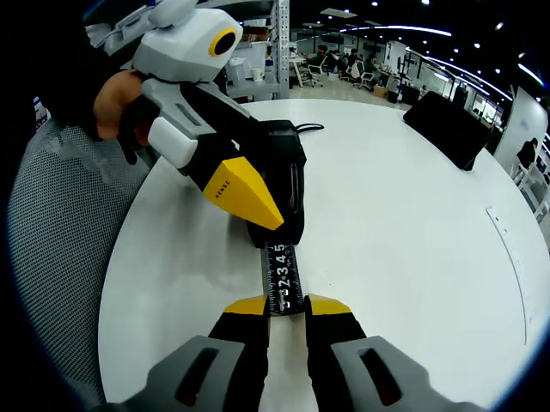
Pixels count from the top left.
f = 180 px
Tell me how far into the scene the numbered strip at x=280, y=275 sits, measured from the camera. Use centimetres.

about 12.0 cm

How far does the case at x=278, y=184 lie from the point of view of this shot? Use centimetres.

about 12.3 cm

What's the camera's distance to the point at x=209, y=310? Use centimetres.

about 11.9 cm

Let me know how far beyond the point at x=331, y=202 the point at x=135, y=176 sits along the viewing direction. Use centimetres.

about 3.8 cm

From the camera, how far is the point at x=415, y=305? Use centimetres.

about 10.9 cm

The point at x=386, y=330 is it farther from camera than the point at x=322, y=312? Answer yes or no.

yes

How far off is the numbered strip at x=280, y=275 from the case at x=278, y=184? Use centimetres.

about 6.2 cm

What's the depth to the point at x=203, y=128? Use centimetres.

about 9.3 cm

